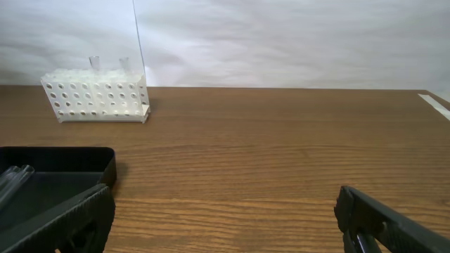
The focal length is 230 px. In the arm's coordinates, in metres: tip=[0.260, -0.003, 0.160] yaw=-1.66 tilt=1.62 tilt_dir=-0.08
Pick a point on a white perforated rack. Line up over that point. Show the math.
White perforated rack: pixel (93, 95)
Going straight down, the gripper lands: below the image
Error right in the image ~ -0.275 m
Error up in the image ~ 0.321 m
Image right, in the arm's axes = (cos(yaw), sin(yaw)) = (cos(-1.66), sin(-1.66)) = (-0.089, -0.996)
Image up, in the arm's axes = (-sin(yaw), cos(yaw)) = (0.996, -0.089)
Move = error right * image right + error up * image up = -0.275 * (-0.089, -0.996) + 0.321 * (0.996, -0.089) = (0.344, 0.245) m
Target = tip + move = (0.260, -0.003) + (0.344, 0.245) = (0.604, 0.242) m
Distance to move = sqrt(0.344**2 + 0.245**2) = 0.422 m
Lined up to begin with (within 0.02 m)? 0.422 >= 0.02, so no
